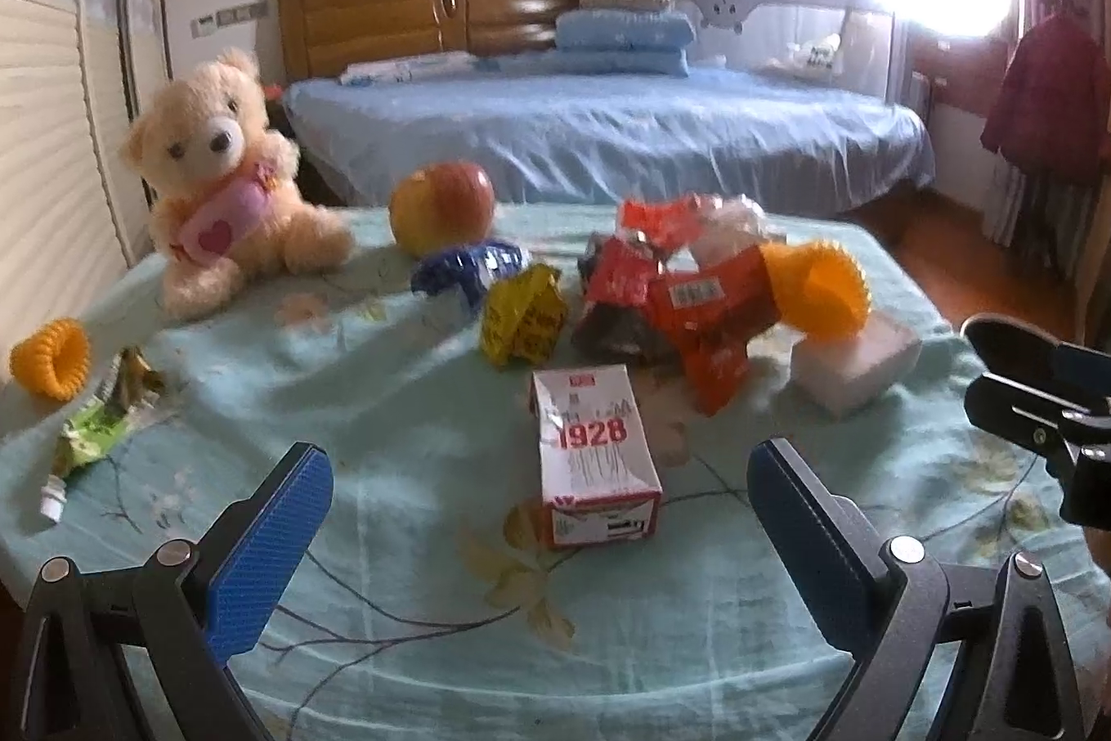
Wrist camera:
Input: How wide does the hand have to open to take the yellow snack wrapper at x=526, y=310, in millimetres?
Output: Just about 50 mm.
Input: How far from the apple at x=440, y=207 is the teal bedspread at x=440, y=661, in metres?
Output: Approximately 0.326 m.
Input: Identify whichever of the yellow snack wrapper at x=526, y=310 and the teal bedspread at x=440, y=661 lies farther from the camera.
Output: It would be the yellow snack wrapper.
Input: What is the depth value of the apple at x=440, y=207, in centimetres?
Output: The depth is 39.6 cm.
